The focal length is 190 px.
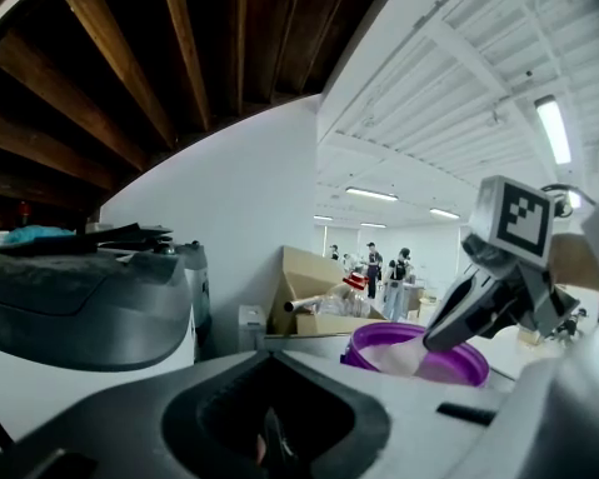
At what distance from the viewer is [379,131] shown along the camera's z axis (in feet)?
7.15

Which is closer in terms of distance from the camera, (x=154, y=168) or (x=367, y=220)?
(x=154, y=168)

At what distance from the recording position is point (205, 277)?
94.6 centimetres

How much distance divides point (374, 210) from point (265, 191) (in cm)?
432.9

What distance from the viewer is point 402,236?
579.4 cm

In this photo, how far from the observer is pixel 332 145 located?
7.338ft

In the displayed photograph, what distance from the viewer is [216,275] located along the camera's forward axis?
1.29 meters

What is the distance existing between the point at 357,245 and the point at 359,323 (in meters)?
4.93

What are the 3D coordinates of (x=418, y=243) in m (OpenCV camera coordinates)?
(3.685, 0.063, 5.494)

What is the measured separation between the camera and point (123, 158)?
801 millimetres

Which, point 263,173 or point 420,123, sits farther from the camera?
point 420,123

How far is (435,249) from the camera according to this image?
5.03 m

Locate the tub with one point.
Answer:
[462,368]

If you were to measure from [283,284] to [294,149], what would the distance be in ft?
3.55

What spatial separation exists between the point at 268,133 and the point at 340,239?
4.28m

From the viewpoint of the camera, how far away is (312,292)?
1303 mm

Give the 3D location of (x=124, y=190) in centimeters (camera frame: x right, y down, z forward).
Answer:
(-127.7, -40.1, 103.6)
